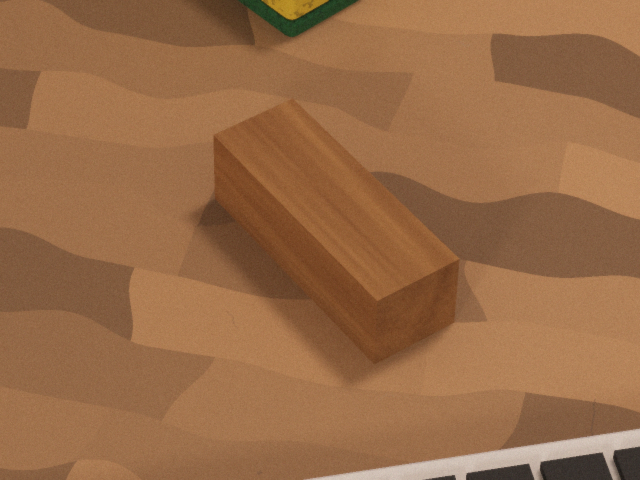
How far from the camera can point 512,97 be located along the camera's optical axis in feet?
2.253

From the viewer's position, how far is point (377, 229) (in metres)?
0.611

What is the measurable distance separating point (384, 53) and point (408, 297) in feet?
0.406

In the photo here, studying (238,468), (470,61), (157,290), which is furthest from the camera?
(470,61)

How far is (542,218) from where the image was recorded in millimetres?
650

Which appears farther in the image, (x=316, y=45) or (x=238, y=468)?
(x=316, y=45)

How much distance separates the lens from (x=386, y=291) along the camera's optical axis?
0.595 m

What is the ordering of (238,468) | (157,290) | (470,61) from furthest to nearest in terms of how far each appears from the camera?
(470,61), (157,290), (238,468)

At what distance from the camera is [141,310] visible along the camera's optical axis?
24.51 inches

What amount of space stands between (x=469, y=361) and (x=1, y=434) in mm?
126

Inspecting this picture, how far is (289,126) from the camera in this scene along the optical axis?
0.639m

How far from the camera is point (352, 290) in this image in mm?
602

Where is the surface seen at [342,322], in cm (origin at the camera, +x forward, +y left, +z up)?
(61.6, -0.6, -2.2)

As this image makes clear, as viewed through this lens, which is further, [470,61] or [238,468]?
[470,61]

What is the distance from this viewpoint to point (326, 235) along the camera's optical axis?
1.998 feet

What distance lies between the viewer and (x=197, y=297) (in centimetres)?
62.6

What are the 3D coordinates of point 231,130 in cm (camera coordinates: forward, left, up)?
(63.8, 2.5, 3.1)

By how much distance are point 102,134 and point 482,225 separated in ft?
0.382

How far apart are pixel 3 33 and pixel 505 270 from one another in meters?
0.180

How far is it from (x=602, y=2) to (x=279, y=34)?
0.103 m

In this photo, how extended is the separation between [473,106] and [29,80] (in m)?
0.134

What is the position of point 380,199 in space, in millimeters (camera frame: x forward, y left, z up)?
(619, -16, 11)

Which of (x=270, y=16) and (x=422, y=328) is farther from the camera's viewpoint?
(x=270, y=16)
